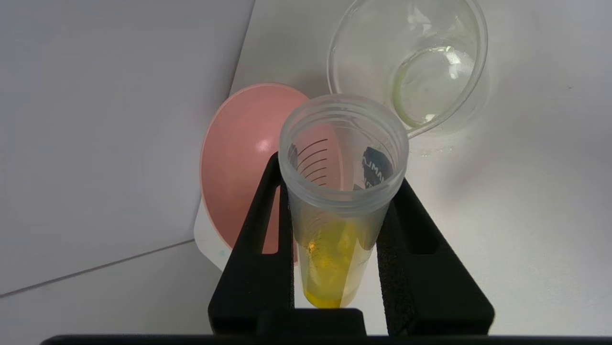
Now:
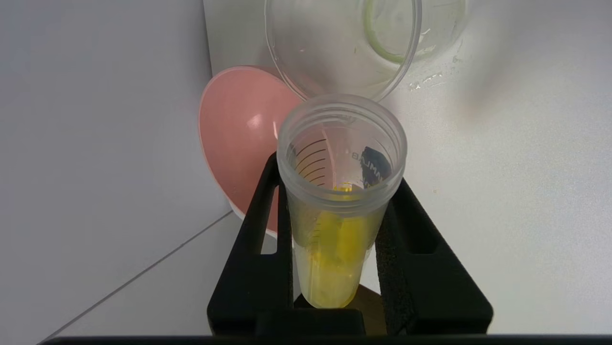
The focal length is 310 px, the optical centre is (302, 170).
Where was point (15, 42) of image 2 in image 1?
out of view
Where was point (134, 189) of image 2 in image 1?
[110, 175]
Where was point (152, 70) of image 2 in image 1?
[180, 68]
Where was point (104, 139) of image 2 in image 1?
[106, 111]
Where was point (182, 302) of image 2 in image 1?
[98, 329]
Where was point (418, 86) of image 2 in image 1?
[428, 153]
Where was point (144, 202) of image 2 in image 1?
[113, 193]
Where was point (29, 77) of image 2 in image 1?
[69, 23]
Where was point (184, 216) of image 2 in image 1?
[145, 225]
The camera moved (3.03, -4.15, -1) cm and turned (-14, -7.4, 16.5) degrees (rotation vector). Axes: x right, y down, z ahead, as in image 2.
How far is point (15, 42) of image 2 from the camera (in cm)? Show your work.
In image 1: out of view, so can't triangulate
Depth by eye ≈ 21.2 cm
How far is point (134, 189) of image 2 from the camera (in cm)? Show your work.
In image 1: (110, 175)
Lens distortion: small
Corrected for the turn = (110, 175) rotated by (14, 7.4, -16.5) degrees = (158, 148)
Shift in y = 148 - 189 = -41 px
Pixels from centre = 148 - 170 = -22 px
Depth = (focal length × move down - pixels from centre × move ahead) / shift = (310 × (-4.15) - (-22) × (-1)) / (-41) = (-1286.5 - 22) / (-41) = -1308.5 / (-41) = 31.9 cm
